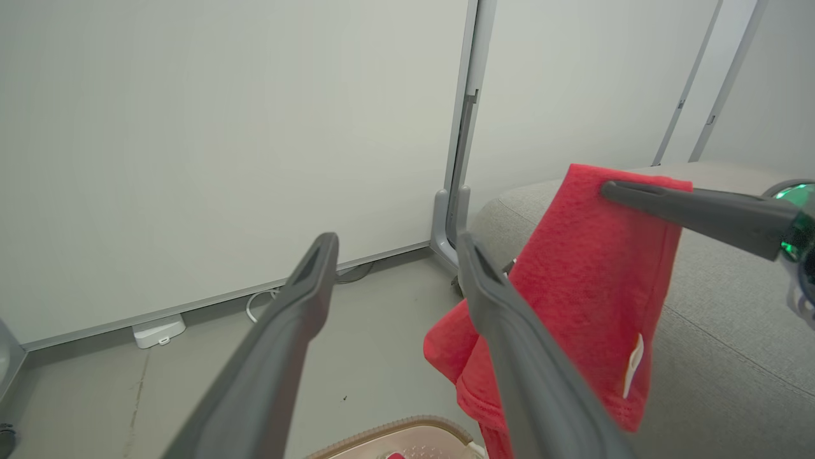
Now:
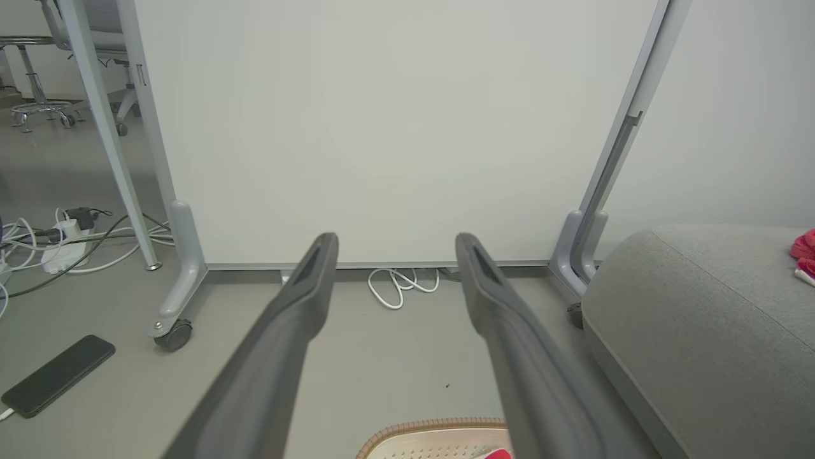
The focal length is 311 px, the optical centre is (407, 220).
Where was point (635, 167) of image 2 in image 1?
[483, 141]
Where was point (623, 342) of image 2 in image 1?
hidden
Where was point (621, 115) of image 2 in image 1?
[461, 94]
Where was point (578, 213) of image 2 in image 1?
[444, 191]
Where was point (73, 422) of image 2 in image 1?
out of view
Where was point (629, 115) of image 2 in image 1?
[467, 93]
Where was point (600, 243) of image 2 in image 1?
[468, 215]
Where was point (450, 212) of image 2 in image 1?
[317, 216]
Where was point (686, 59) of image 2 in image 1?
[505, 36]
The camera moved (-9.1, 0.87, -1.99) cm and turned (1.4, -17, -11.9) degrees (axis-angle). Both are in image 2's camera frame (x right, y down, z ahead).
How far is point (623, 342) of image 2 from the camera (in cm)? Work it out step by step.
Match in image 1: hidden, so can't triangulate
Estimated depth: about 53.8 cm
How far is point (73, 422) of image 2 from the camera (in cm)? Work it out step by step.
Match in image 1: out of view, so can't triangulate
Estimated depth: about 47.0 cm
